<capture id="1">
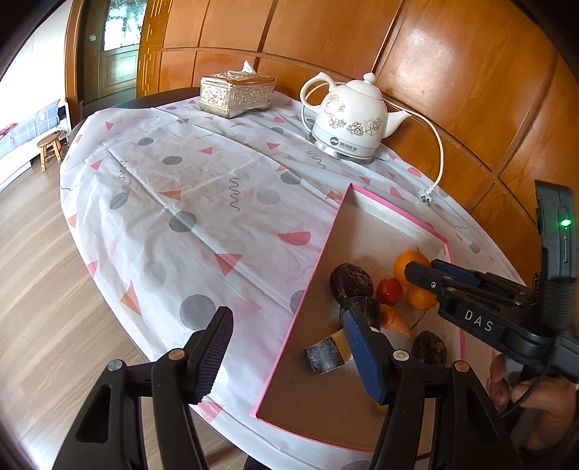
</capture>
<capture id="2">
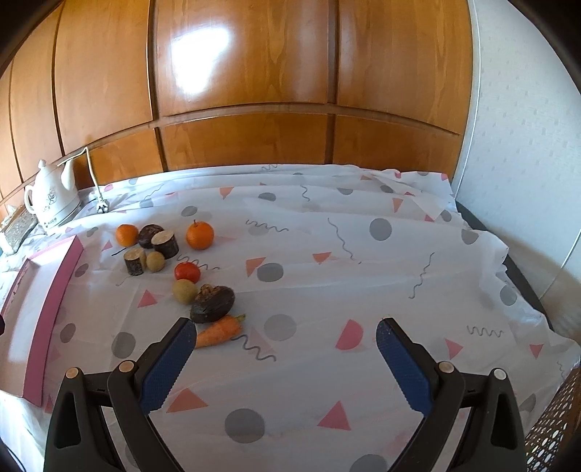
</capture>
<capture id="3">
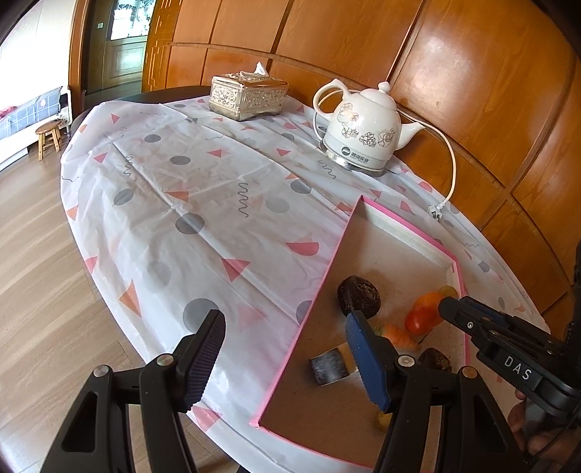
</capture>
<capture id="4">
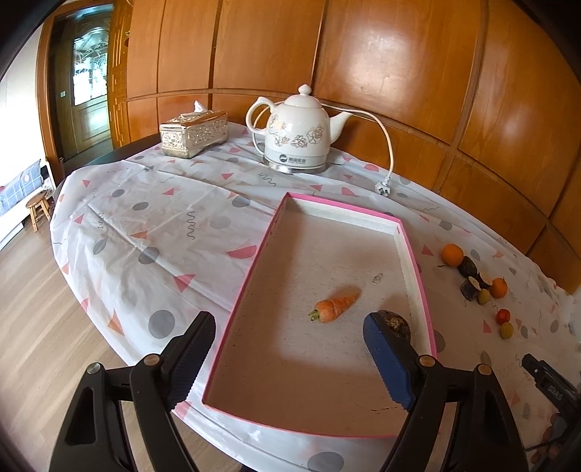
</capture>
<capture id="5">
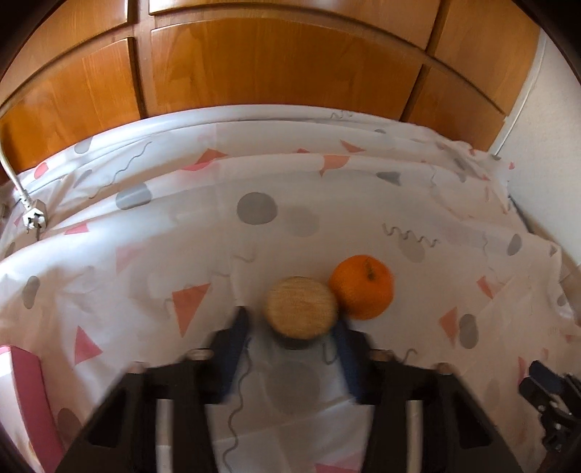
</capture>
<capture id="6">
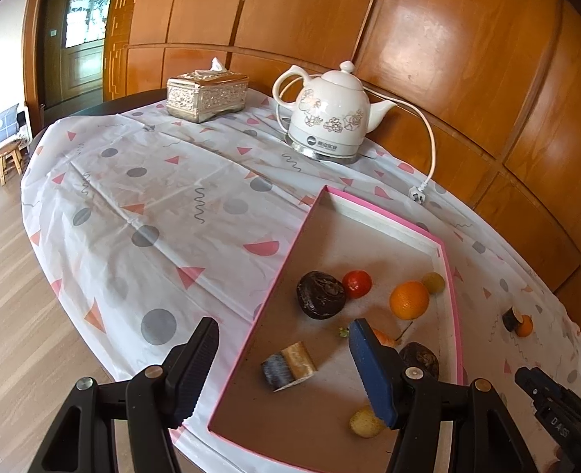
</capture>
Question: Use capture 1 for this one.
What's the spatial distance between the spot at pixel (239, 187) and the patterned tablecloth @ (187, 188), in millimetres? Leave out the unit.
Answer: 68

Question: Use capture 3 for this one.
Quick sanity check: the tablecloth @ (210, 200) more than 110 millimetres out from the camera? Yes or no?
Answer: Yes

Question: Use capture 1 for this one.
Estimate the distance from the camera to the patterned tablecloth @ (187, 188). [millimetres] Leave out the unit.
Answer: 250

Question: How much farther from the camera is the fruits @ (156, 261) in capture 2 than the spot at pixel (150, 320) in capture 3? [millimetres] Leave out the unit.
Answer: 90

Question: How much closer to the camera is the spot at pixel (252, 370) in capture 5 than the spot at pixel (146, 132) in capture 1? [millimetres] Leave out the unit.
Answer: 222

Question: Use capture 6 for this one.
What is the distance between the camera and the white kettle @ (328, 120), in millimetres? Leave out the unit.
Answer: 405

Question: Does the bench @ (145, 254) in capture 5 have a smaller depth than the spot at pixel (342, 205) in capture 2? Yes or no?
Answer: Yes

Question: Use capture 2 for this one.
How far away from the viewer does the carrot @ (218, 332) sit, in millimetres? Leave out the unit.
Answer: 184

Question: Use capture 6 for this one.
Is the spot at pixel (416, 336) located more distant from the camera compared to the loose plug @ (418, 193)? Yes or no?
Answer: No

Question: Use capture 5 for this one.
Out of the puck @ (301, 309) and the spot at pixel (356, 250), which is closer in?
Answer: puck @ (301, 309)

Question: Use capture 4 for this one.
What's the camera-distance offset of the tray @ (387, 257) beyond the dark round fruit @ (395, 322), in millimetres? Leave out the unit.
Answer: 109

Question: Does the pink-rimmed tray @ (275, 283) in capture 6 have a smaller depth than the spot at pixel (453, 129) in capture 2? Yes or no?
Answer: Yes

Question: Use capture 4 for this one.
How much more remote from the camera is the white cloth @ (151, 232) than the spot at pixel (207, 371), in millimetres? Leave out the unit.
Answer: 113

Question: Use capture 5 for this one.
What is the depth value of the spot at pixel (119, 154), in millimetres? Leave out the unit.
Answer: 177

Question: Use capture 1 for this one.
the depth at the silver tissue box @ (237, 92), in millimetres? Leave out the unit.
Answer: 395

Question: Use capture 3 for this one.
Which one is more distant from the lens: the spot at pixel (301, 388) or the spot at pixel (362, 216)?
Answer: spot at pixel (362, 216)

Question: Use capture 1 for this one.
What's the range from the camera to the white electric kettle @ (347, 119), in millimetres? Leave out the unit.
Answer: 356

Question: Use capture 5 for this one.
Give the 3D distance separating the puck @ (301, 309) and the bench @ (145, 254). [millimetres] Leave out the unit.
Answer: 111

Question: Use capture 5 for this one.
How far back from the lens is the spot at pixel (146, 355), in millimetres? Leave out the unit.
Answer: 98

